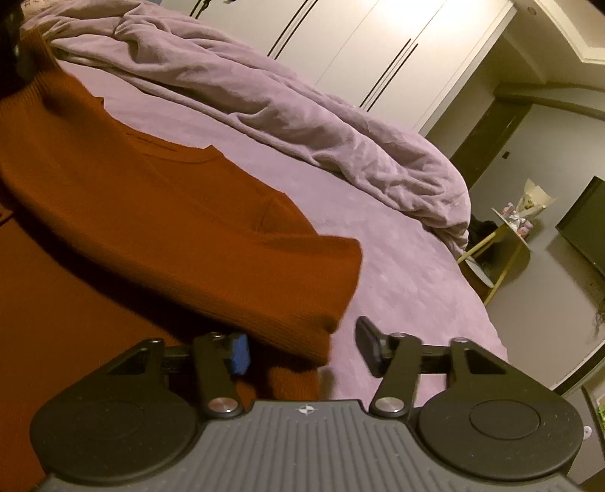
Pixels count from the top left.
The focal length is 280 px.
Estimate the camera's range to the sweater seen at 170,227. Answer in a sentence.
The sweater seen at 170,227 lies at roughly 0.14m from the camera.
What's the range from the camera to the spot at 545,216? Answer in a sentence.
The z-distance from the camera to the spot at 545,216 is 1.58m.
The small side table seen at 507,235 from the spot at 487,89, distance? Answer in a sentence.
The distance separating the small side table seen at 507,235 and the spot at 487,89 is roughly 2.48m.
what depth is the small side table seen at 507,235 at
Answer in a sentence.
Looking through the camera, the small side table seen at 507,235 is about 1.83m away.
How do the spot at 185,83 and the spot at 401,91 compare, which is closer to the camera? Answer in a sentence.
Looking at the spot at 185,83 and the spot at 401,91, what sits nearer the lens is the spot at 185,83.
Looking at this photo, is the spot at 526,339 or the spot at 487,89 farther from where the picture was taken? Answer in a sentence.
Depth comparison of the spot at 526,339 and the spot at 487,89: the farther is the spot at 487,89.
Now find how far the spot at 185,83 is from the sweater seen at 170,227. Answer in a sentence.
From the sweater seen at 170,227 to the spot at 185,83 it is 0.47m.
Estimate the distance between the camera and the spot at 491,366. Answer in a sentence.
The depth of the spot at 491,366 is 0.07m.
